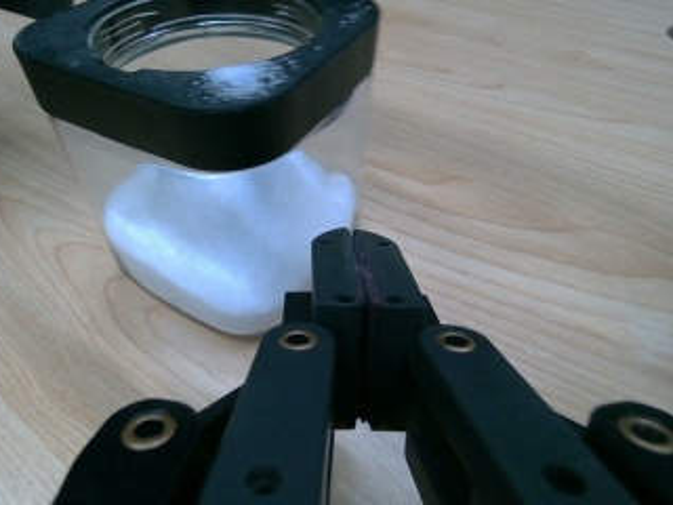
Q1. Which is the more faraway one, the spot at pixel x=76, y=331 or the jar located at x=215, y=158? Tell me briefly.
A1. The spot at pixel x=76, y=331 is more distant.

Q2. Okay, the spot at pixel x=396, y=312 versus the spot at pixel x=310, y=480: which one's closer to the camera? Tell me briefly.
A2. It's the spot at pixel x=310, y=480.

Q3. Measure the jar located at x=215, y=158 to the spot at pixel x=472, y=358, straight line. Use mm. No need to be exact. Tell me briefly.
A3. Just about 57 mm.

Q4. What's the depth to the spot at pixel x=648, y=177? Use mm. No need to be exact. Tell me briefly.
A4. The spot at pixel x=648, y=177 sits about 208 mm away.

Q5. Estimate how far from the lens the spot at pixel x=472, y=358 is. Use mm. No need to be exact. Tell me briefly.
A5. I'd say 69 mm.

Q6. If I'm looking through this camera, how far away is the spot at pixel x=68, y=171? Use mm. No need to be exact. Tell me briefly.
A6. It's about 199 mm away.

